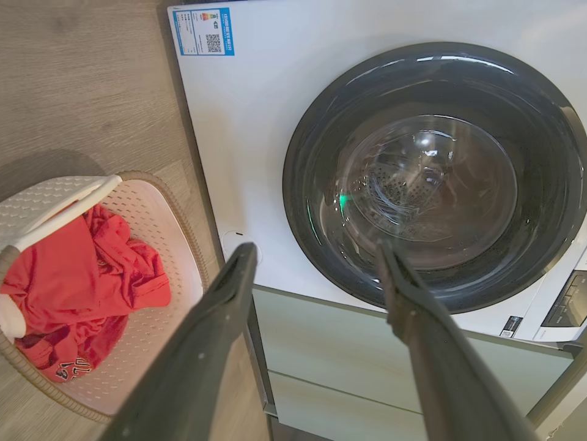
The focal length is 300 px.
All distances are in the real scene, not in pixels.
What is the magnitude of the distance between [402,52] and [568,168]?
27.1cm

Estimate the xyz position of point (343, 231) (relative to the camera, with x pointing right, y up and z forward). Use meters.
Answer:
(0.097, -0.020, 0.575)

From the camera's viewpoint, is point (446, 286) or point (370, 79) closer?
point (370, 79)

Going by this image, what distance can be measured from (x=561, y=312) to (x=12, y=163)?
0.883 meters

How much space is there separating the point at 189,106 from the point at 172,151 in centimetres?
9.4

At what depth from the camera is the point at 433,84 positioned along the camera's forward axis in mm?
384

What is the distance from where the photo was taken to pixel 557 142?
0.348 meters

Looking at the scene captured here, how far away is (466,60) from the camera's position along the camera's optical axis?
13.60 inches

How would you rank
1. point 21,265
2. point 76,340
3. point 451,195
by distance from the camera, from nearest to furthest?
1. point 21,265
2. point 76,340
3. point 451,195

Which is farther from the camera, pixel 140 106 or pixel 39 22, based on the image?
pixel 140 106

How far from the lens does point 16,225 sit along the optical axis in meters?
0.287

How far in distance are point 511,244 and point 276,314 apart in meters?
0.617

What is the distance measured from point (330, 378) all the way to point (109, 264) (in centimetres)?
77.4

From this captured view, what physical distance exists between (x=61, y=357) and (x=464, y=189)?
2.022 ft

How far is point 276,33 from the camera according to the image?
17.75 inches

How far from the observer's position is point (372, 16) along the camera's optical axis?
1.268 ft

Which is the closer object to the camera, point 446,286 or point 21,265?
point 21,265

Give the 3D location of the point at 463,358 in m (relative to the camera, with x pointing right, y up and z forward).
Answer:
(0.035, -0.029, 0.059)

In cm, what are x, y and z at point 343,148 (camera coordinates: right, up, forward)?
(8.5, 12.1, 49.5)

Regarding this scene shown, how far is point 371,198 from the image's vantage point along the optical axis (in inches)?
21.67

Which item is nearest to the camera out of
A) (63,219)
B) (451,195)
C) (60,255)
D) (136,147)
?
(63,219)

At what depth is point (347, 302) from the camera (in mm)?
707

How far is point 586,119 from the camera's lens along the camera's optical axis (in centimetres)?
34.2
